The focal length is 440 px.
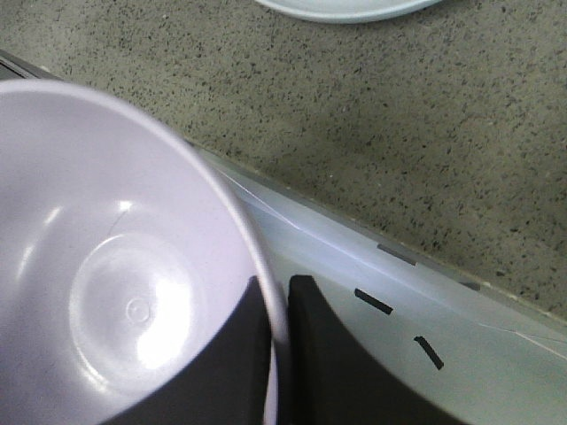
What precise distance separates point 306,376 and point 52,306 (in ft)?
0.376

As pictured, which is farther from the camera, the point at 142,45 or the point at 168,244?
the point at 142,45

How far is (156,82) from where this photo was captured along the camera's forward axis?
0.969ft

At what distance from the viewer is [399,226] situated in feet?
0.766

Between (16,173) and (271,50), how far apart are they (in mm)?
177

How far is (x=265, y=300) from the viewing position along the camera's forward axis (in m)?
0.099

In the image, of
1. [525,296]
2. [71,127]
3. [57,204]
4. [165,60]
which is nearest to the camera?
[71,127]

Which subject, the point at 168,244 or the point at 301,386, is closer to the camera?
the point at 301,386

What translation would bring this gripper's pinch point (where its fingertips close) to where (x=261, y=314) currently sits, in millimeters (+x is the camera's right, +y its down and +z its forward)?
(-5, -5, -27)

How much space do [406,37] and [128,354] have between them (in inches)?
8.41

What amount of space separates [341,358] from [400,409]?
17 mm

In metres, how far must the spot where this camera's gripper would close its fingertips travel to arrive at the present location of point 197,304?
0.041

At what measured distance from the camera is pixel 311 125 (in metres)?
0.256

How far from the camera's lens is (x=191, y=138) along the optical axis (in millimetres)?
279

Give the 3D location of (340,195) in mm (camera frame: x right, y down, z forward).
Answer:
(32, -2, 247)

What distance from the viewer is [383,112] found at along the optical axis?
0.244 m

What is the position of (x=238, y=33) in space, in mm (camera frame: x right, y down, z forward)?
(-29, -107, 284)

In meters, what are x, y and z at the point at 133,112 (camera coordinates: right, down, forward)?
(-0.039, -0.022, 0.113)

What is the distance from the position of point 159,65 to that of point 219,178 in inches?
8.54

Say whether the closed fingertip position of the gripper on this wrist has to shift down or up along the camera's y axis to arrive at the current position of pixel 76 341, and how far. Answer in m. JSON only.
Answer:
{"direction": "down", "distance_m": 0.020}

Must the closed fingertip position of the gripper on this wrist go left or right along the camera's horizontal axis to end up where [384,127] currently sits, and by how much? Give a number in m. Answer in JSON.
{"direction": "right", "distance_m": 0.056}

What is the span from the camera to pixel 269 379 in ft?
0.319

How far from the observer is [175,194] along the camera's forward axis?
0.453 feet

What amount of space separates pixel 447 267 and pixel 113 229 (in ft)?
0.529

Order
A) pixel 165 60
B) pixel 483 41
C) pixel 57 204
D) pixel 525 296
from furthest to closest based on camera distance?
pixel 165 60
pixel 483 41
pixel 525 296
pixel 57 204

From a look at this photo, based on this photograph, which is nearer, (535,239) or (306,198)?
(535,239)

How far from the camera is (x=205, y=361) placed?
0.248 ft
